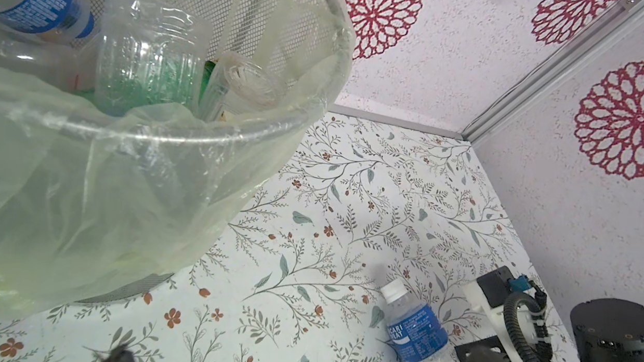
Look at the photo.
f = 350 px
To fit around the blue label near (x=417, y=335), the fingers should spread 6.1 cm.
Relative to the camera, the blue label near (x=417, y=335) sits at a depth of 41.1 cm.
